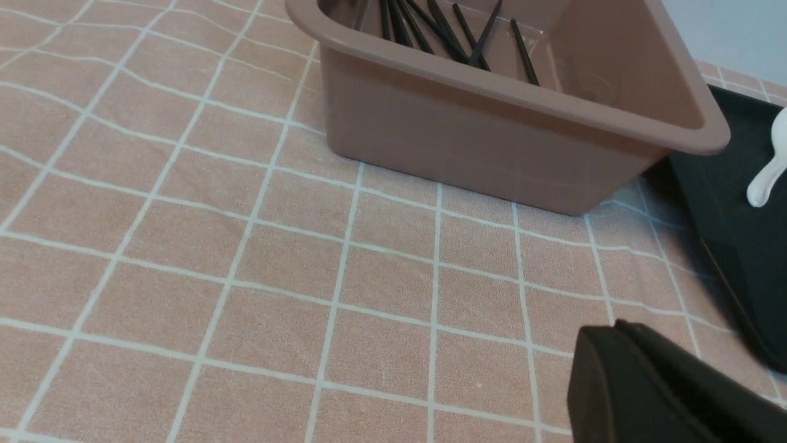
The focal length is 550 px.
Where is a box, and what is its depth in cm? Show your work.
Pixel: (479, 135)
Edges: (325, 107), (718, 107)
Size in pixels = 718 - 325 = 393 px
Actual size ≈ 20.8 cm
Depth = focal length × actual size / size in pixels = 550 × 20.8 / 393 = 29.1 cm
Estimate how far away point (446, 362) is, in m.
0.248
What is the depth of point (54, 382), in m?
0.200
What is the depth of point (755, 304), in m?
0.304
